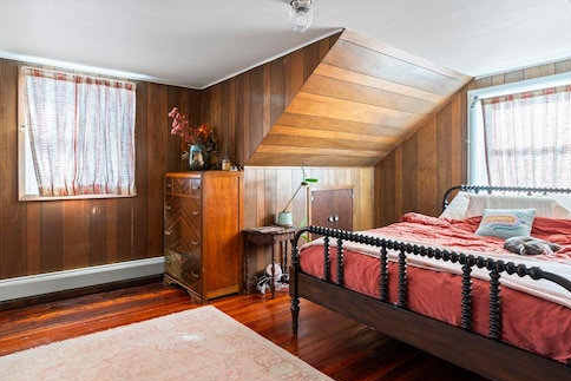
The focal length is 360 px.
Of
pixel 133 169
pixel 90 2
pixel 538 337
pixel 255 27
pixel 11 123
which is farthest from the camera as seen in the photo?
pixel 133 169

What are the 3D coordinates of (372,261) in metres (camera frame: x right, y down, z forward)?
(0.53, 0.44, 2.28)

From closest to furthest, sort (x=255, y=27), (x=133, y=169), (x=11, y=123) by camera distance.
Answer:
(x=255, y=27)
(x=11, y=123)
(x=133, y=169)

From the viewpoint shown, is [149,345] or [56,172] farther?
[56,172]

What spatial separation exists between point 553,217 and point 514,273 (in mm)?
2006

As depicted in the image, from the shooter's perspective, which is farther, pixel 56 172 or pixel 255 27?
pixel 56 172

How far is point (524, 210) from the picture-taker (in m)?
3.17

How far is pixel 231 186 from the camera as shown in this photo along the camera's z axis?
349cm

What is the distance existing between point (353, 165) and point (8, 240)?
3.81 metres

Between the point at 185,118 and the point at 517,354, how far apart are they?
3.68m

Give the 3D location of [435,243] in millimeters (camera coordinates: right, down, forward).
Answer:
(1075, 383, 2713)

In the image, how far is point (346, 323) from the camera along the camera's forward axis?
2904mm

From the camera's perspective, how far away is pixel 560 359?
1.53 m

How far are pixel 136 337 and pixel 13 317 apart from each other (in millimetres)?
1300

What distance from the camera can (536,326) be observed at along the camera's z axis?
1.59 meters

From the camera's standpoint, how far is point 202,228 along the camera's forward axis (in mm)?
3300

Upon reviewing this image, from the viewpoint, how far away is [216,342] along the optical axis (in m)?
2.49

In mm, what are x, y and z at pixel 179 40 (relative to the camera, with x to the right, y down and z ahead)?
(-843, -1189, 2764)

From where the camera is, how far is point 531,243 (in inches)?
96.8

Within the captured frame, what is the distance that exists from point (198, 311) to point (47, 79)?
2.60m

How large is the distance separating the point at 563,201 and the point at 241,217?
279 cm

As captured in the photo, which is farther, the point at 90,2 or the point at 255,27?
the point at 255,27

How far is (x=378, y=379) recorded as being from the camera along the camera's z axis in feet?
7.07
